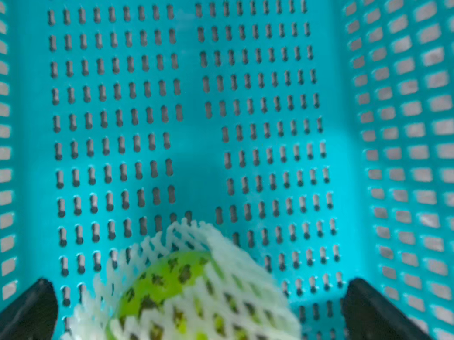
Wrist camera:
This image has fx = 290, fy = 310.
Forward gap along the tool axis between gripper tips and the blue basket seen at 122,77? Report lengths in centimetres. Only counting the approach direction, the blue basket seen at 122,77 is forward of the fingertip plane by 11.0 centimetres.
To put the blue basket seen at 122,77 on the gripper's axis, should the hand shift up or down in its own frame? In the gripper's frame, pointing straight at the blue basket seen at 122,77 requires the gripper to move up.
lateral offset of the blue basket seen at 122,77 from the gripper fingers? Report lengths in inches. Laterally, the blue basket seen at 122,77 lies away from the gripper tips by 1.7 inches left.
